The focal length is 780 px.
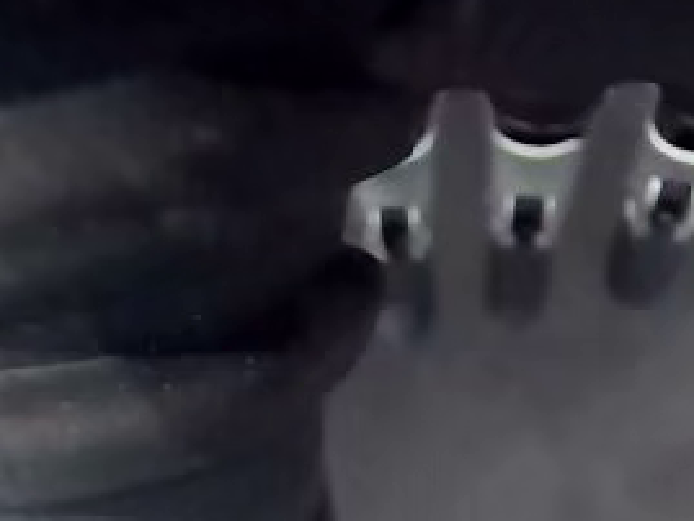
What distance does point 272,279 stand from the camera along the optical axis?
6.0 centimetres

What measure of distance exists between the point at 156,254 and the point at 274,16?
0.69 inches

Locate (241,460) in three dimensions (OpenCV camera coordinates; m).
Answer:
(-0.009, 0.016, 0.062)

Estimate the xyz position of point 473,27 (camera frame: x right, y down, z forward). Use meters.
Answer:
(0.011, -0.020, 0.070)

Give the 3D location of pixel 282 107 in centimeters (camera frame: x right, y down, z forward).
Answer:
(-0.4, -1.0, 5.6)

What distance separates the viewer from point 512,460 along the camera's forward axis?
32.3 centimetres

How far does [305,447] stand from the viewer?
0.229 feet

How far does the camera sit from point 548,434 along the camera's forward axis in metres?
0.34

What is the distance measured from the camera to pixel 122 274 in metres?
0.05

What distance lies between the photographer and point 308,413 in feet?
0.22

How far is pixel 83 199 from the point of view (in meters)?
0.05

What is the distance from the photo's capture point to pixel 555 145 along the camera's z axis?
0.14 m

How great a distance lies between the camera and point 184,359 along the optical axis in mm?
58

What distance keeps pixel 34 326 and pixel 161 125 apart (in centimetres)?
1.6

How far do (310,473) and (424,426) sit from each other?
0.23m

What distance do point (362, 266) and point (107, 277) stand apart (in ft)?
0.08

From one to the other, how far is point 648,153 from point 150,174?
0.11 meters
